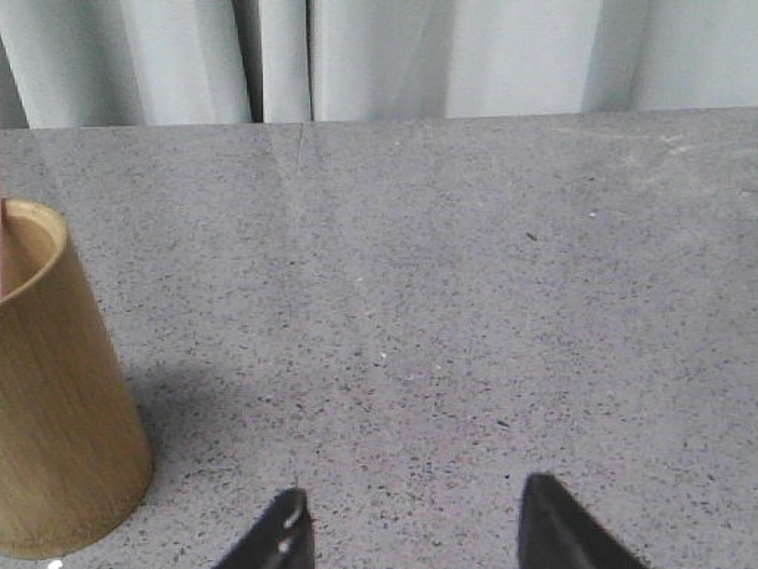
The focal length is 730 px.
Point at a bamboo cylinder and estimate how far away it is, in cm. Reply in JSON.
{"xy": [46, 450], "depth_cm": 27.1}
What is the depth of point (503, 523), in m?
0.323
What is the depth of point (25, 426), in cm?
26.0
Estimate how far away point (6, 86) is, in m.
0.626
